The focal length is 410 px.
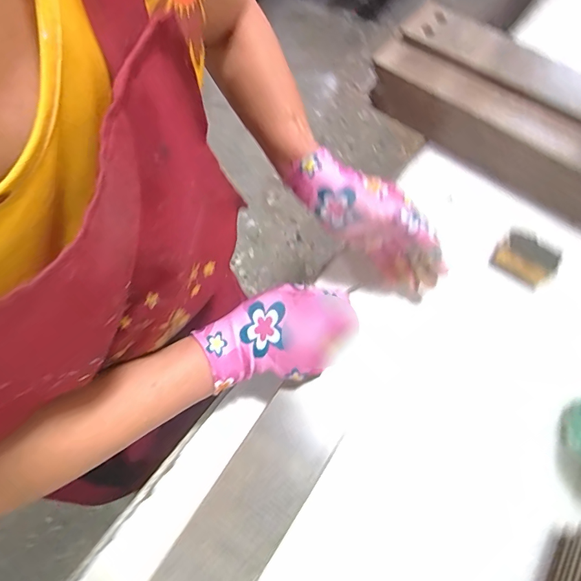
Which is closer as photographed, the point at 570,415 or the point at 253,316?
the point at 253,316

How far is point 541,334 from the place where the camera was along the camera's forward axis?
1.606 feet

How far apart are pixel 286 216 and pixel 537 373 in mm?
1185

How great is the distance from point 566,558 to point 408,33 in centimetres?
60.3

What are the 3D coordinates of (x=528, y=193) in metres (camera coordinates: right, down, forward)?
(0.311, -0.127, 0.536)

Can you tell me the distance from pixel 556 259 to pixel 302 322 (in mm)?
315

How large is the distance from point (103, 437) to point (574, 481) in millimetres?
432

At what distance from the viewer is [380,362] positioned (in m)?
0.561

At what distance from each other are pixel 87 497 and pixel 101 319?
0.616 meters

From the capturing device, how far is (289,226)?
154.5cm

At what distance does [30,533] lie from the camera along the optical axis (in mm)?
1120

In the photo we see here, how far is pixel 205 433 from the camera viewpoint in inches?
16.23

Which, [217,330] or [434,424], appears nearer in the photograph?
[217,330]

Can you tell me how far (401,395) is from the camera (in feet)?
1.777

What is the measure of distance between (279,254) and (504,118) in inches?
41.39

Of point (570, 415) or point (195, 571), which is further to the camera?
point (570, 415)

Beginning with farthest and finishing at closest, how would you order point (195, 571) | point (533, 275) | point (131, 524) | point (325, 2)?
point (325, 2) → point (533, 275) → point (131, 524) → point (195, 571)

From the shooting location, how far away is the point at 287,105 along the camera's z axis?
0.386m

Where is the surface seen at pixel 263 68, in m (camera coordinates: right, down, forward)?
(-0.025, -0.208, 0.385)

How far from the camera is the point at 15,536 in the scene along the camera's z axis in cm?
112.0

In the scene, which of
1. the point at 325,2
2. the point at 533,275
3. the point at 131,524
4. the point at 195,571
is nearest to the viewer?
the point at 195,571

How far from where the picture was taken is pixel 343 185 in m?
0.376

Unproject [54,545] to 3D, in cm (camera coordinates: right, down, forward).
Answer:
(-64.0, 69.3, 111.4)
